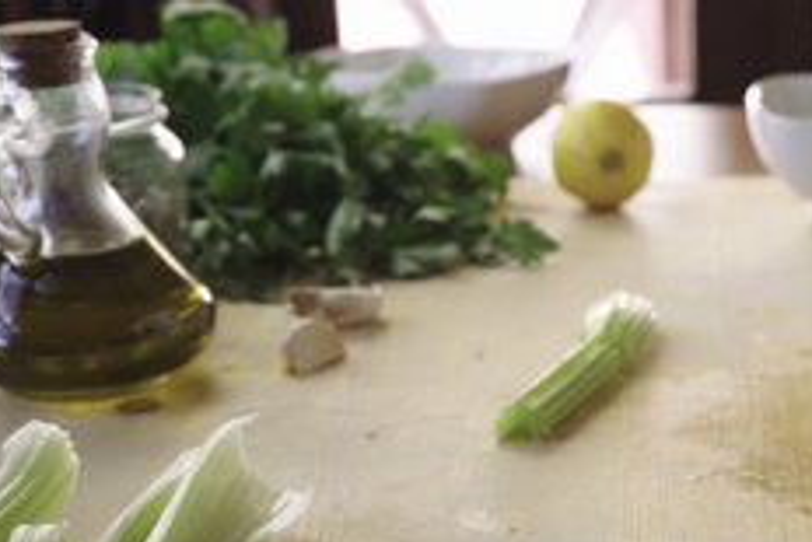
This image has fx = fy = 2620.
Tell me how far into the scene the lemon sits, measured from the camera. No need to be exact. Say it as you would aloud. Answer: One hundred fifty-one centimetres.
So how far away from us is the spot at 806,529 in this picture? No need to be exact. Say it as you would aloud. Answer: One hundred six centimetres.
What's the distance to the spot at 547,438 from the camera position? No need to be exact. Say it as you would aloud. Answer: One hundred fourteen centimetres.
